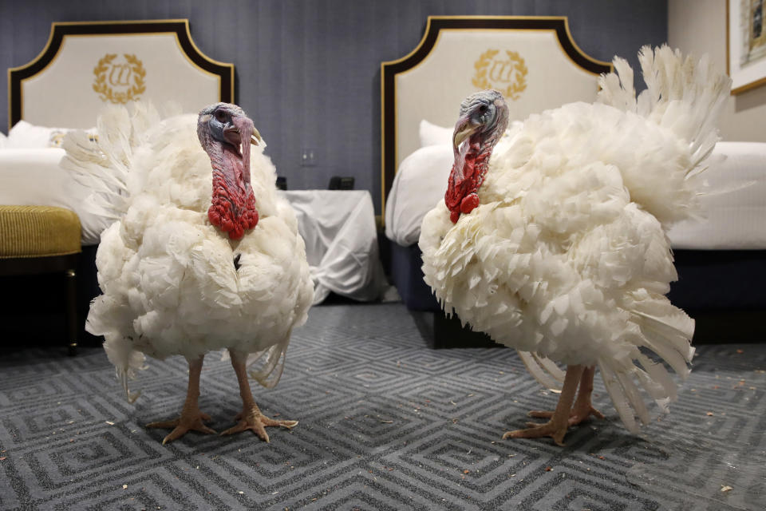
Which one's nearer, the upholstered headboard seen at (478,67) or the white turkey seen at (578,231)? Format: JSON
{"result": "white turkey"}

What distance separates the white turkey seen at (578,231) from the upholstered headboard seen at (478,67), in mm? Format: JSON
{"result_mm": 2897}

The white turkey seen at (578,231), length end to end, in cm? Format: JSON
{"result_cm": 86.5}

